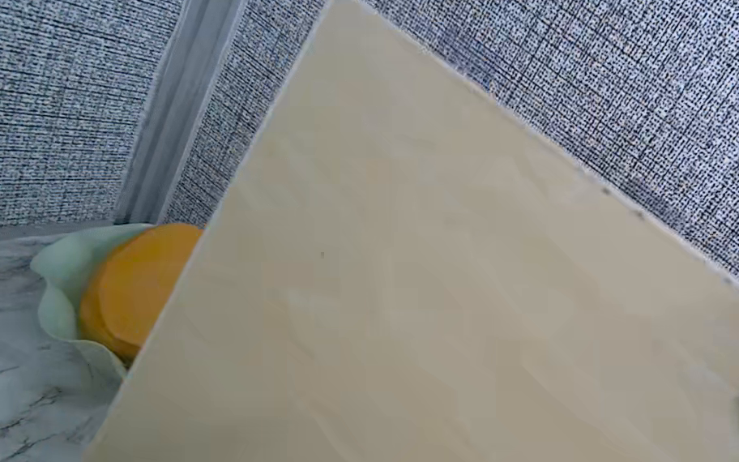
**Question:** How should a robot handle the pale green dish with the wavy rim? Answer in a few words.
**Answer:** Gently, keeping it level.

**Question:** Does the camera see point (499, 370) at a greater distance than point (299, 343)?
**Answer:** no

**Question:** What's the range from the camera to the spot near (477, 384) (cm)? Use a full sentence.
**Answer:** From the viewpoint of this photo, the spot near (477, 384) is 22.1cm away.

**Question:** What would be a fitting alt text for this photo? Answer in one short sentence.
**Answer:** A large flat beige panel blocks most of the view, with an orange object in a pale green wavy-edged dish beside it.

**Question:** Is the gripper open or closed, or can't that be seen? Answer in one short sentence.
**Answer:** The gripper's fingers can't be made out in this photo, so there's no telling.

